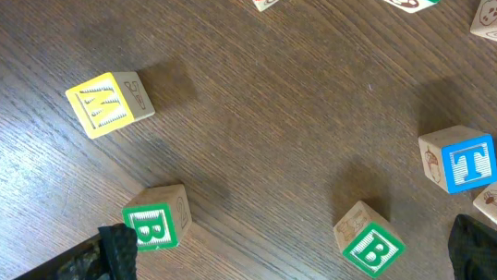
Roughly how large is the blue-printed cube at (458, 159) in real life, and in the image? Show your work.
Actual span ≈ 4.2 cm
Endpoints: (452, 126), (465, 190)
Apparent span = √((465 − 452)² + (190 − 126)²) = 65 px
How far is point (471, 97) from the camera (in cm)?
19.9
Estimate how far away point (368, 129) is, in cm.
20.4
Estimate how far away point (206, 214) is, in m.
0.215
